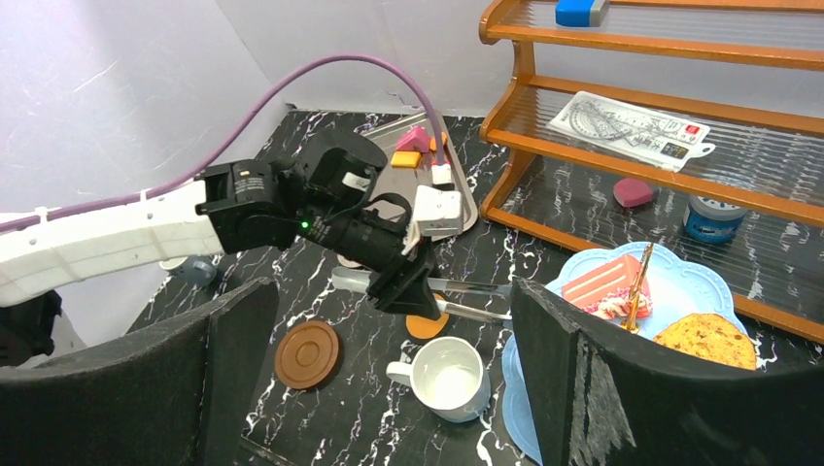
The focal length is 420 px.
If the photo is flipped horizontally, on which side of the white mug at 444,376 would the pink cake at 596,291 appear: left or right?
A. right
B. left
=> B.
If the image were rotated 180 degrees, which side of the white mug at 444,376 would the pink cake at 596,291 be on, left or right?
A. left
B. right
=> A.
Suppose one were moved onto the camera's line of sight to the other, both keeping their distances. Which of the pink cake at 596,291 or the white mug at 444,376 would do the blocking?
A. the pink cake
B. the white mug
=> A.
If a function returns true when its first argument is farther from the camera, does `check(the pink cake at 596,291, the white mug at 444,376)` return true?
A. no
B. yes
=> A.
